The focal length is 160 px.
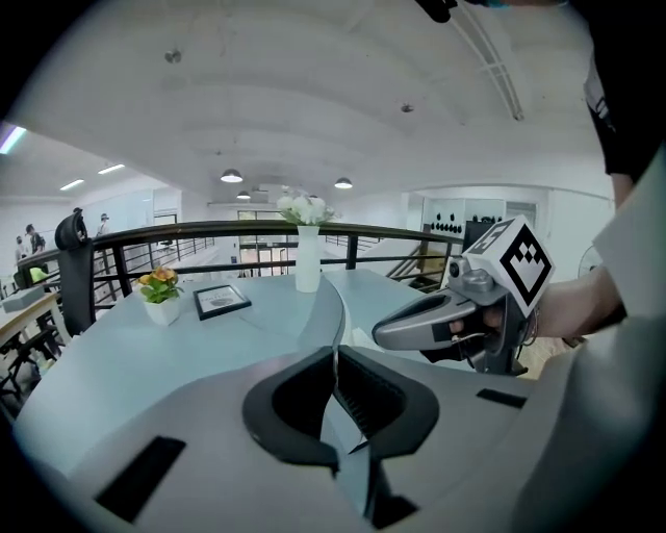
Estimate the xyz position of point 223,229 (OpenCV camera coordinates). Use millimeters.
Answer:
(-526, -190, 656)

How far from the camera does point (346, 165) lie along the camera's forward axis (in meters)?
4.62

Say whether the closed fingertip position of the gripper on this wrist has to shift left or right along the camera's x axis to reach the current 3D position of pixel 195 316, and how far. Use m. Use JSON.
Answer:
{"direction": "left", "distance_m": 0.381}

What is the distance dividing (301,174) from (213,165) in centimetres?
282.0

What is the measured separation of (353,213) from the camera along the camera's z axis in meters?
5.50

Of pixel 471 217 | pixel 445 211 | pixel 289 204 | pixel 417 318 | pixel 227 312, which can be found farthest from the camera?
pixel 445 211

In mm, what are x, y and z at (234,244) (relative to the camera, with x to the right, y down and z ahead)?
(-3994, -1016, 5765)

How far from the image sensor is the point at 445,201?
4.11 m

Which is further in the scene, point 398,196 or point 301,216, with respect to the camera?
point 398,196

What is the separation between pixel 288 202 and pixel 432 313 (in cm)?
48.0

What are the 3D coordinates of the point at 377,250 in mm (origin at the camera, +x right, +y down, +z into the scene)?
(817, -345, 2834)

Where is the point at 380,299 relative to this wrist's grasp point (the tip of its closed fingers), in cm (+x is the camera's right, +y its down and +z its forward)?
(16.3, 5.6, 44.0)

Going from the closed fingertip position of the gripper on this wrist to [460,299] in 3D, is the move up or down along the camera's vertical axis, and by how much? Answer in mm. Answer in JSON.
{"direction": "up", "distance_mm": 23}

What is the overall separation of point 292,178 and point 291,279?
5595 mm

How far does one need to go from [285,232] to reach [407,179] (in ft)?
13.09

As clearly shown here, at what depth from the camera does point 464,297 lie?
13.0 cm

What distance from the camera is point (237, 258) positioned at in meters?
5.77

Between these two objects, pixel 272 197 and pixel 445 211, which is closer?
pixel 445 211

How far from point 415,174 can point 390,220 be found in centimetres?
145.3

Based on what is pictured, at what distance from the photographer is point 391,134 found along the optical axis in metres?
3.05

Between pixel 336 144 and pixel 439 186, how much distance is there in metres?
2.87

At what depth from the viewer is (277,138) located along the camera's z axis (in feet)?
10.77

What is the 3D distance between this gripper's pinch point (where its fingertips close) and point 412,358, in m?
0.26

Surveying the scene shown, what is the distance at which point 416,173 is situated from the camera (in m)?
3.19

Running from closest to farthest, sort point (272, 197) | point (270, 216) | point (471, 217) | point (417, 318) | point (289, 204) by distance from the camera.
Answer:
1. point (417, 318)
2. point (289, 204)
3. point (471, 217)
4. point (272, 197)
5. point (270, 216)

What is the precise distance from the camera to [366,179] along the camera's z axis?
4.49 metres

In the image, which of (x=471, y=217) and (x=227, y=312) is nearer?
(x=227, y=312)
